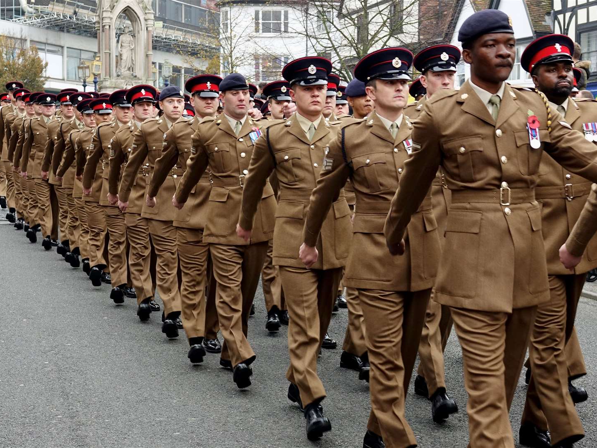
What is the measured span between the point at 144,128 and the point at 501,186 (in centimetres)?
589

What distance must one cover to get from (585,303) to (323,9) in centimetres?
1923

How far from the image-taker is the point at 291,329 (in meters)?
6.01

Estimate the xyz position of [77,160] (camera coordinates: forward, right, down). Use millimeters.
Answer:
(12848, -3045, -876)

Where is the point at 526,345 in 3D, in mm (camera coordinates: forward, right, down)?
(4228, 1037, 551)

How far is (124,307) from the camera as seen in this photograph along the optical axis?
10529 millimetres

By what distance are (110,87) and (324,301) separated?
44.4 meters

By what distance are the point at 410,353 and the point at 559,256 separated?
0.98 m

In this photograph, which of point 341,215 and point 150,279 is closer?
point 341,215

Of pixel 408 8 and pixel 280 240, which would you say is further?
pixel 408 8

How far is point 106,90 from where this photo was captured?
49.1 m

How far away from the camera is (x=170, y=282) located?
882 centimetres

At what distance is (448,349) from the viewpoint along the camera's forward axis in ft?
26.9

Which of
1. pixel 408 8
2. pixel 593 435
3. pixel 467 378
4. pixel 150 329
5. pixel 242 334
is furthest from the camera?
pixel 408 8

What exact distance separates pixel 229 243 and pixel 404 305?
2288mm

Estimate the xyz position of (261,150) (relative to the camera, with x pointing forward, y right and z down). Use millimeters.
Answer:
(6428, -253, -505)

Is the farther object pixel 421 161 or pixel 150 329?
pixel 150 329

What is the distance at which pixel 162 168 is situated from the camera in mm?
8618

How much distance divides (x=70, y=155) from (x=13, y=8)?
187 ft

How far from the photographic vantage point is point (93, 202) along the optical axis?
1227cm

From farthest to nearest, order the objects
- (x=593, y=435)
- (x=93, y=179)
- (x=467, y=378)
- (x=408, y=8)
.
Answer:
(x=408, y=8)
(x=93, y=179)
(x=593, y=435)
(x=467, y=378)

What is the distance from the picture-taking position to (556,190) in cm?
540

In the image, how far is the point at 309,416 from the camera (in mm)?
5629
